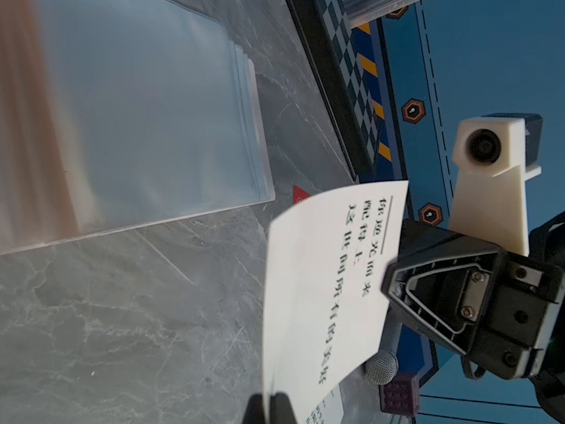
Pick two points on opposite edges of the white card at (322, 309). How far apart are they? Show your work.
Real size ≈ 8.5 cm
Edges: (306, 418), (341, 188)
Size in the image = √((341 − 306)² + (418 − 188)²) = 233 px
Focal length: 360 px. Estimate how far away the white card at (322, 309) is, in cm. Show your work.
Distance = focal length × real size / size in the image = 360 × 8.5 / 233 = 13.1 cm
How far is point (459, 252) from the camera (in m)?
0.21
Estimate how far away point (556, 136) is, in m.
0.59
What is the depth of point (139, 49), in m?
0.23
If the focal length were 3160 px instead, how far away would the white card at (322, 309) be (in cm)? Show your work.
Distance = focal length × real size / size in the image = 3160 × 8.5 / 233 = 115.3 cm
